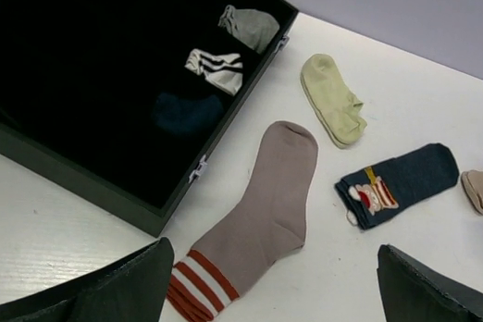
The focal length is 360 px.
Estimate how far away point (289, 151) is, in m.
0.492
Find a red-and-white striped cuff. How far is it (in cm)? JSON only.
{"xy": [200, 292], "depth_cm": 38.7}
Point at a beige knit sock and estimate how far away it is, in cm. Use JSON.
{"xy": [264, 228], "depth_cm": 43.9}
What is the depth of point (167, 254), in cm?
14.4
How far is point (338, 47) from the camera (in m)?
0.612
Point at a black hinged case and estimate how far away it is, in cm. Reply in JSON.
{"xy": [103, 110], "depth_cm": 37.3}
